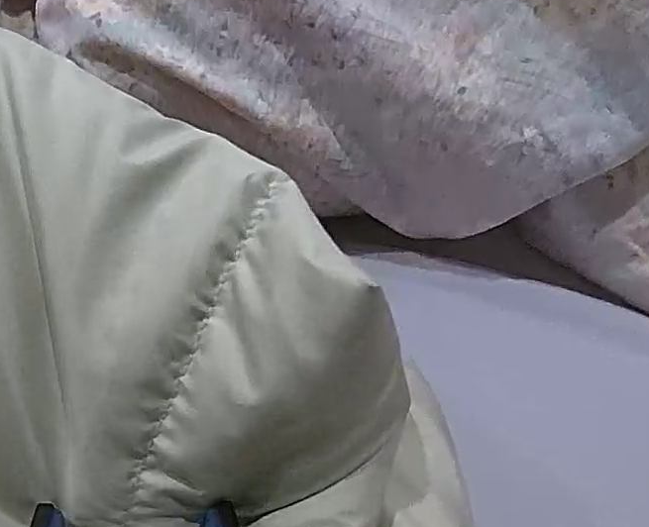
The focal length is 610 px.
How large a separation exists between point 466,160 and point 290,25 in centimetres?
8.0

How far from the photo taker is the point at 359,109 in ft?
0.724

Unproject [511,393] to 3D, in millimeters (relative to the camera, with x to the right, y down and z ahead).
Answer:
(73, 45, 221)

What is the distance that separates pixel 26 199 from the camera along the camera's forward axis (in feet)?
0.330

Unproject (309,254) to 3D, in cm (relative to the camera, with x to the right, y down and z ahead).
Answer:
(-0.2, -0.2, 10.3)

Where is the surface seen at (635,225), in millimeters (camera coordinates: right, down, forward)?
(142, -23, 250)

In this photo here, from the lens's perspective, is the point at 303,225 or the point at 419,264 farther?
the point at 419,264

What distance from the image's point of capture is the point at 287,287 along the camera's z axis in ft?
0.334

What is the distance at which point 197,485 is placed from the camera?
0.337 ft

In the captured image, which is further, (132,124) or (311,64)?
(311,64)

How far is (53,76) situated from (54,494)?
83 mm

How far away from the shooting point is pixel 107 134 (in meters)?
0.107

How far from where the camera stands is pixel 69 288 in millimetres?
100

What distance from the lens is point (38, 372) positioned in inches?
3.81

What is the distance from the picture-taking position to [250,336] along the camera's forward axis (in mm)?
101

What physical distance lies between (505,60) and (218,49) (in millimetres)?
105

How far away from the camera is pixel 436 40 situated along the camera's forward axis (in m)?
0.211

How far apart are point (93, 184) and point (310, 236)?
3.9cm

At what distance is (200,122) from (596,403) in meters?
0.186

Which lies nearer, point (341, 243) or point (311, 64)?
point (311, 64)

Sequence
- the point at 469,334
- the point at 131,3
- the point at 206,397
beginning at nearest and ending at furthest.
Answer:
the point at 206,397 → the point at 131,3 → the point at 469,334

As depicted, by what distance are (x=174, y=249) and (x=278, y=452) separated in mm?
40

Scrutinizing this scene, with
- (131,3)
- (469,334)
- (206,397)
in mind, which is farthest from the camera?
(469,334)
